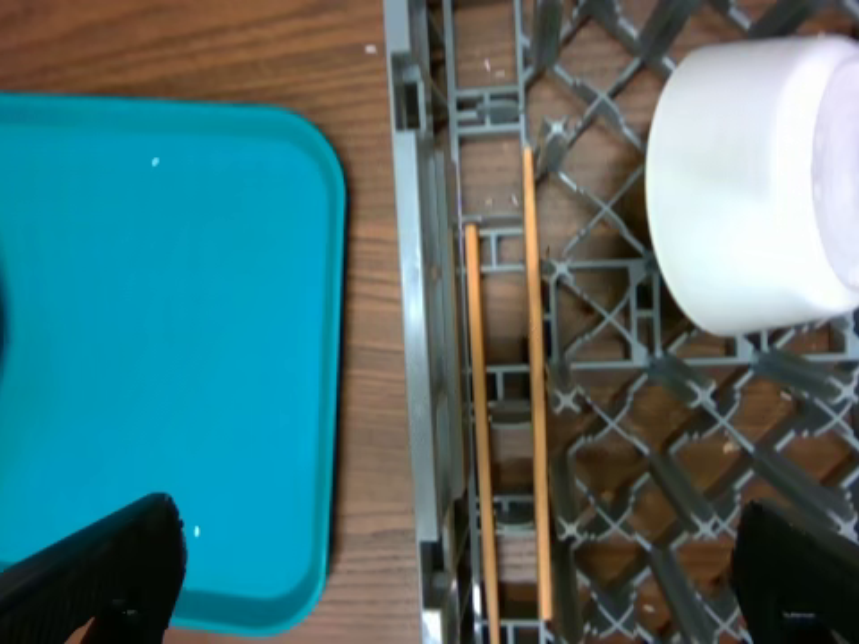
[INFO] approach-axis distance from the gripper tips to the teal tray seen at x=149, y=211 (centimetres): 26
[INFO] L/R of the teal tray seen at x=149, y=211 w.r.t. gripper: left
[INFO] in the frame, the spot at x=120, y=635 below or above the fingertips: below
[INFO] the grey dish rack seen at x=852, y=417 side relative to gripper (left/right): right
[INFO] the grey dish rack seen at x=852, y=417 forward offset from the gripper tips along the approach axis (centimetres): 18
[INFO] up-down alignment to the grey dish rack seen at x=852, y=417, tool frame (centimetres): down 10
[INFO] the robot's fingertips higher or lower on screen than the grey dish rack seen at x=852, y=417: lower
